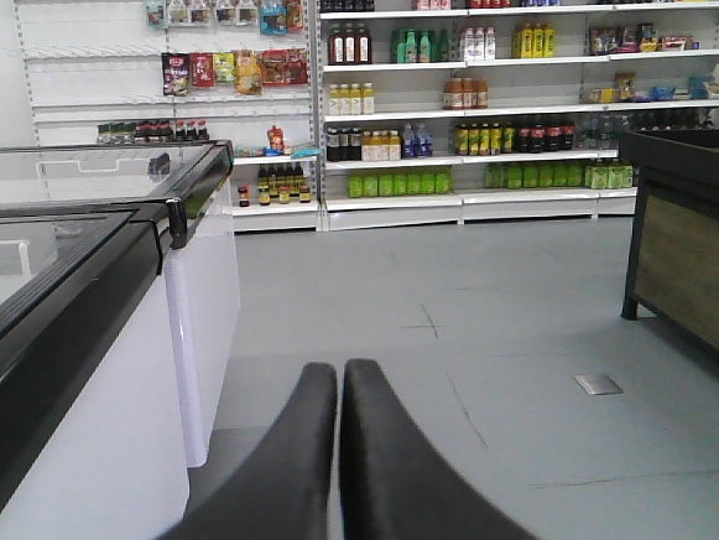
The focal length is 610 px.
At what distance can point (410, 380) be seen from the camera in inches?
82.27

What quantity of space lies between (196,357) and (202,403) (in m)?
0.099

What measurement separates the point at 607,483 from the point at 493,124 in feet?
9.678

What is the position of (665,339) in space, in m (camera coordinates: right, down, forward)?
(1.140, 0.260, 2.344)

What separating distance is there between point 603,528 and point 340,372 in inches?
33.42

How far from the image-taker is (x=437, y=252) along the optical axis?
11.349ft

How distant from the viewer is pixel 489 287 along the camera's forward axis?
9.576ft

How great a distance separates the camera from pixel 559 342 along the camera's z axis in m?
2.343

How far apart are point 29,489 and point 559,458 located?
148.0 cm

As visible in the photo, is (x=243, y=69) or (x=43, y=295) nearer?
(x=43, y=295)

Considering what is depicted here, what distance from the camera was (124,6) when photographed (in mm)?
3756

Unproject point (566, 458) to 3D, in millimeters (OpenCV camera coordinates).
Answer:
(551, 504, 1679)

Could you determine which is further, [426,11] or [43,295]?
[426,11]

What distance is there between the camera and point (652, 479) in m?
1.592

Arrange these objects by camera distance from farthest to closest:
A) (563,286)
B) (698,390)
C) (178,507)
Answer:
1. (563,286)
2. (698,390)
3. (178,507)

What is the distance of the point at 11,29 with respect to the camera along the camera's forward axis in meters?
3.753

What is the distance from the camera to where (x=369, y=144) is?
153.31 inches

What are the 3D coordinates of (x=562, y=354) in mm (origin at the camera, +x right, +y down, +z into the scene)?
(732, 305, 2252)

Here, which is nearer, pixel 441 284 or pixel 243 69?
pixel 441 284

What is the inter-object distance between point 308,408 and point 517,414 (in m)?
1.899

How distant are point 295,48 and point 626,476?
3.216 m

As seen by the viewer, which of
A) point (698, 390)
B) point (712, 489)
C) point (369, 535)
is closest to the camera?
point (369, 535)

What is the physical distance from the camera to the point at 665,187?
221.5cm
